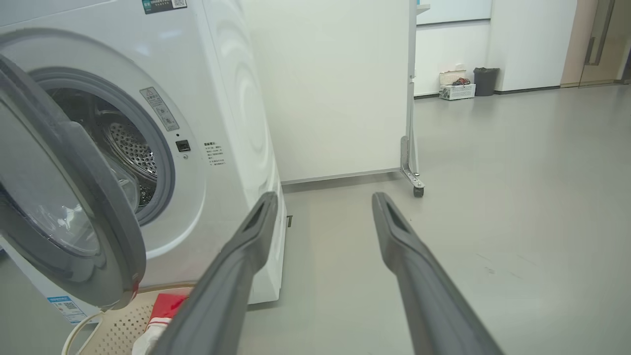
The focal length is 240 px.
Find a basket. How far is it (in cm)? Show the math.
Pixel: (447, 77)
Edge pixels: (439, 79), (463, 76)
Span in the image = √((463 - 439)² + (79 - 76)²) = 24 px
Real span ≈ 33.0 cm
Distance from the camera = focal length × real span / span in the image = 240 × 33.0 / 24 = 330.0 cm
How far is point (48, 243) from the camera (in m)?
0.479
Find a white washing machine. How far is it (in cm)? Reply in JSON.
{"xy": [141, 64], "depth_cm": 39.0}
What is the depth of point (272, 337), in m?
0.614
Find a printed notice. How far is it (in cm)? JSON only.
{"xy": [150, 94], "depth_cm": 42.4}
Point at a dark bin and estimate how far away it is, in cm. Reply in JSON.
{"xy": [485, 74], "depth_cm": 298.4}
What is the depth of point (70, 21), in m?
0.349
